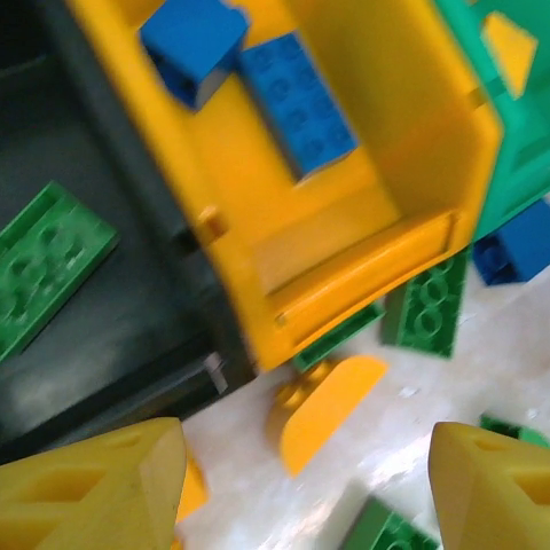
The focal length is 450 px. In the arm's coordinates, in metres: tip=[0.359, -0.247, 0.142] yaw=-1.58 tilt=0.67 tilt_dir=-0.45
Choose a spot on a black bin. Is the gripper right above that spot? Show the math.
Black bin: pixel (15, 126)
Where the gripper would land: (234, 394)
Gap right in the picture ≈ -0.094 m
Gap up in the picture ≈ 0.112 m
Picture right, in the arm's axes = (cos(yaw), sin(yaw)) = (cos(-1.58), sin(-1.58)) = (-0.009, -1.000)
Picture up, in the arm's axes = (-sin(yaw), cos(yaw)) = (1.000, -0.009)
Move = gap right × picture right + gap up × picture up = -0.094 × (-0.009, -1.000) + 0.112 × (1.000, -0.009) = (0.113, 0.093) m
Target = tip + move = (0.359, -0.247) + (0.113, 0.093) = (0.472, -0.154) m
Length of the move = √(0.113² + 0.093²) = 0.146 m
Lined up (within 0.02 m)? 0.146 ≥ 0.02, so no
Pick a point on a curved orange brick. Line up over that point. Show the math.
Curved orange brick: pixel (324, 413)
Where the gripper would land: (234, 394)
Gap right in the picture ≈ 0.039 m
Gap up in the picture ≈ -0.009 m
Picture right, in the arm's axes = (cos(yaw), sin(yaw)) = (cos(-1.58), sin(-1.58)) = (-0.009, -1.000)
Picture up, in the arm's axes = (-sin(yaw), cos(yaw)) = (1.000, -0.009)
Move = gap right × picture right + gap up × picture up = 0.039 × (-0.009, -1.000) + (-0.009) × (1.000, -0.009) = (-0.009, -0.039) m
Target = tip + move = (0.359, -0.247) + (-0.009, -0.039) = (0.350, -0.286) m
Length of the move = √((-0.009)² + (-0.039)²) = 0.040 m
Lined up to begin with (within 0.02 m)? 0.040 ≥ 0.02, so no
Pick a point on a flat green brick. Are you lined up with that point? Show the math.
Flat green brick: pixel (22, 273)
Where the gripper would land: (234, 394)
Gap right in the picture ≈ -0.081 m
Gap up in the picture ≈ 0.046 m
Picture right, in the arm's axes = (cos(yaw), sin(yaw)) = (cos(-1.58), sin(-1.58)) = (-0.009, -1.000)
Picture up, in the arm's axes = (-sin(yaw), cos(yaw)) = (1.000, -0.009)
Move = gap right × picture right + gap up × picture up = -0.081 × (-0.009, -1.000) + 0.046 × (1.000, -0.009) = (0.047, 0.081) m
Target = tip + move = (0.359, -0.247) + (0.047, 0.081) = (0.406, -0.166) m
Length of the move = √(0.047² + 0.081²) = 0.094 m
Lined up (within 0.02 m)? 0.094 ≥ 0.02, so no
